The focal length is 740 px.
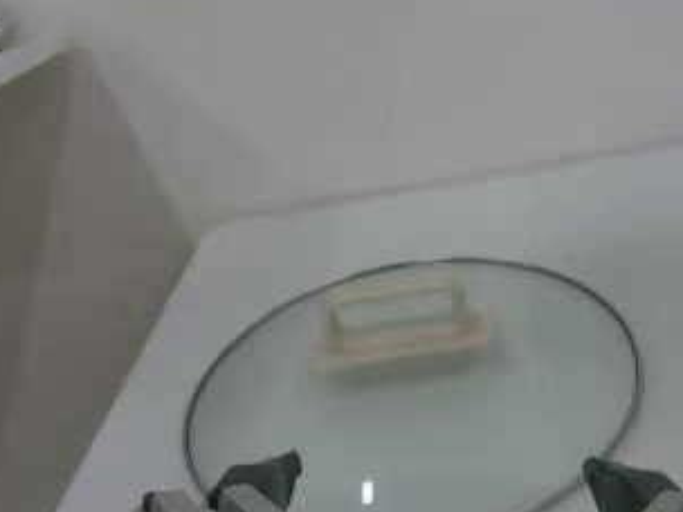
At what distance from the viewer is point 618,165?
2.179ft

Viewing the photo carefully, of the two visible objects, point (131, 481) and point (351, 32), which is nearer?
point (131, 481)

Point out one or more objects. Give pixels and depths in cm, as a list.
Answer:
- cover (414, 378): 45.8 cm

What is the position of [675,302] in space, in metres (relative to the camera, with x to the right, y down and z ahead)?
(0.219, 0.030, 0.464)

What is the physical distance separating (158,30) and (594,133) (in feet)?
1.344

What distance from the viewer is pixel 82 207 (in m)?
0.776

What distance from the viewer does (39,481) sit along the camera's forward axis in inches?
37.44

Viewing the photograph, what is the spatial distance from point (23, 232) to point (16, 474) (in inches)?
13.53

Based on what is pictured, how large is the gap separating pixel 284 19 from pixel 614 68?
0.300 metres

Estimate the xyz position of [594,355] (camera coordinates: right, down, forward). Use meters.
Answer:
(0.154, 0.061, 0.435)

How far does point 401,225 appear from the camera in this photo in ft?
2.145

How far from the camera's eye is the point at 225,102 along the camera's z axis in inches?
27.98

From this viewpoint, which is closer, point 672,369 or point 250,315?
point 672,369

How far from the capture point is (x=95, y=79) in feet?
2.344

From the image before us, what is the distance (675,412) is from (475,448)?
0.362ft

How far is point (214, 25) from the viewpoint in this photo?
0.681 meters

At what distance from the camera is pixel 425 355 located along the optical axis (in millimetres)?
473

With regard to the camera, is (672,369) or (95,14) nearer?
(672,369)
